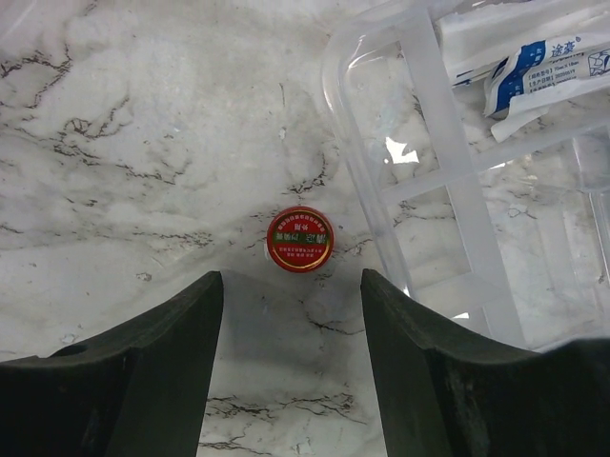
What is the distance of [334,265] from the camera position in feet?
0.50

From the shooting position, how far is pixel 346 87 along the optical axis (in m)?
0.14

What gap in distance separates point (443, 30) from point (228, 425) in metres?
0.18

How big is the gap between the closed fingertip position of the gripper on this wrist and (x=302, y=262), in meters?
0.009

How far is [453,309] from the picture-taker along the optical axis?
0.16m

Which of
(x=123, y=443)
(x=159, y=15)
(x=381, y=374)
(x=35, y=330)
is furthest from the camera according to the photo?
(x=35, y=330)

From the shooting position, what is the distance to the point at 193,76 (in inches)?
5.44

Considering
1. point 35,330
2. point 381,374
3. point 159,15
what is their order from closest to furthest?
1. point 381,374
2. point 159,15
3. point 35,330

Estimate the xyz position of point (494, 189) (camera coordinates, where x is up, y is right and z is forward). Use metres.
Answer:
(0.016, 0.075, 0.149)

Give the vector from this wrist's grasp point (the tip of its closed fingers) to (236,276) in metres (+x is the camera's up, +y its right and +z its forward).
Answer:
(0.001, -0.023, 0.004)

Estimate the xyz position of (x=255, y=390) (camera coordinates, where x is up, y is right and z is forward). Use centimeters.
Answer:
(-7.1, -2.3, 16.4)

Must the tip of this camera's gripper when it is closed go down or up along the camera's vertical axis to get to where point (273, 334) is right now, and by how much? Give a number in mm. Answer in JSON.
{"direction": "down", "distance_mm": 25}

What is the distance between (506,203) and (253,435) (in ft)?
0.49

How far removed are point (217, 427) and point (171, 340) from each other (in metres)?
0.10

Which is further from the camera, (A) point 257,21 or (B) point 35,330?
(B) point 35,330

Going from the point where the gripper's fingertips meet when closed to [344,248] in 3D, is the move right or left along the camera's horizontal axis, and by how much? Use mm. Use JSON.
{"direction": "right", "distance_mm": 21}

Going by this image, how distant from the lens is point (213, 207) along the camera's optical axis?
0.485ft

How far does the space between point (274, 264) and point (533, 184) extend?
109mm

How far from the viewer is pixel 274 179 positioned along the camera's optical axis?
146 mm

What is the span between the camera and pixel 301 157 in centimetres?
14.5

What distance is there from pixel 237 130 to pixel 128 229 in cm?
5.9

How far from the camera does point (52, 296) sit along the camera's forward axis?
6.04 inches

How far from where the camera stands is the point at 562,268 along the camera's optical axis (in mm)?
156

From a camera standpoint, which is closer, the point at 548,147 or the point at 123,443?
the point at 123,443

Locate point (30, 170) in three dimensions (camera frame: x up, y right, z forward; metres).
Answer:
(0.023, -0.107, 0.143)

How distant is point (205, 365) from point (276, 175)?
0.238 feet
